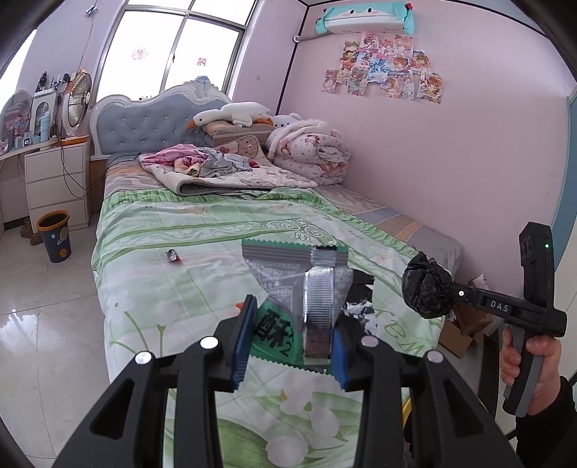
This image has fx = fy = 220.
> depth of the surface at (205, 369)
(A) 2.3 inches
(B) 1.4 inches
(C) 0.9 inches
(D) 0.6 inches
A
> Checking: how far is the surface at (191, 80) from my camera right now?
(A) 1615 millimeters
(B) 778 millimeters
A
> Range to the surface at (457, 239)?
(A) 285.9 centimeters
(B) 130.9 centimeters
B
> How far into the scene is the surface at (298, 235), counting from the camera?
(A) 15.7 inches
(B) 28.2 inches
B
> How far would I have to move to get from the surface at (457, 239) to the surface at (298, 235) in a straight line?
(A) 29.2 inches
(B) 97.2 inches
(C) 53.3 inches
C
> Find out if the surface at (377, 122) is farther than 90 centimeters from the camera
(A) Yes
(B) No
A
